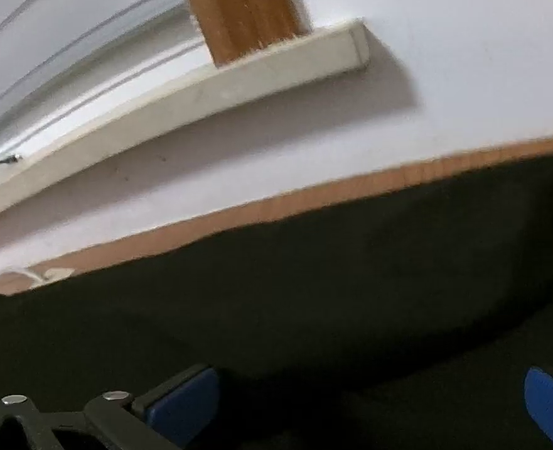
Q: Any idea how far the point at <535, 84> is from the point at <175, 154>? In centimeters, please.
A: 28.3
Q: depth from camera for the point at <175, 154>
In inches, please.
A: 15.2
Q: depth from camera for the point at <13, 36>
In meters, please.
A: 0.414
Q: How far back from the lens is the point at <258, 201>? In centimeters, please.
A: 38.0
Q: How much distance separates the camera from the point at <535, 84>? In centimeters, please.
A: 27.6
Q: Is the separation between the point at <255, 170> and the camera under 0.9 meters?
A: Yes
